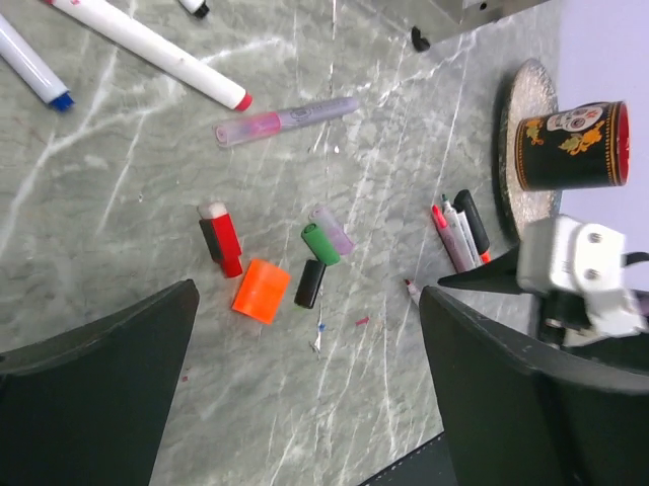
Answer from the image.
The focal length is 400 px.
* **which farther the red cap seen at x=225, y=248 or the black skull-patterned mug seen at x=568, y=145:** black skull-patterned mug
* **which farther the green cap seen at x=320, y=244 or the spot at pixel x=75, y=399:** green cap seen at x=320, y=244
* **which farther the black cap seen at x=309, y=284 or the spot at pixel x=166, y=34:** black cap seen at x=309, y=284
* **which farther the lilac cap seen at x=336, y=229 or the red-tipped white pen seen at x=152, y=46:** lilac cap
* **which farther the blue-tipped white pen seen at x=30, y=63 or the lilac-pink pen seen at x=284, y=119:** lilac-pink pen
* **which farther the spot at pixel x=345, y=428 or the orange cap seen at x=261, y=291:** spot at pixel x=345, y=428
